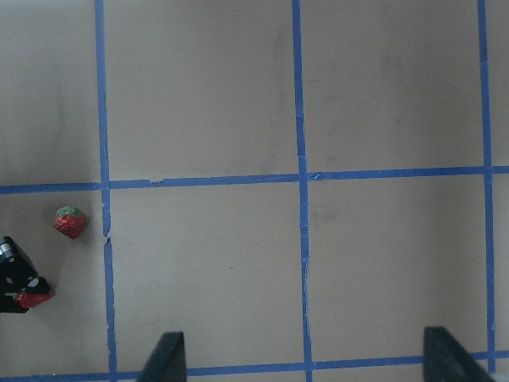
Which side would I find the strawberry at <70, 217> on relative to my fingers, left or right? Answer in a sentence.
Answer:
Relative to the end effector, the strawberry at <70, 217> falls on the left.
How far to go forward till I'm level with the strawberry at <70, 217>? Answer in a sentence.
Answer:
Moving straight along its axis, the tool tip reaches the level of the strawberry at <70, 217> after 295 mm.
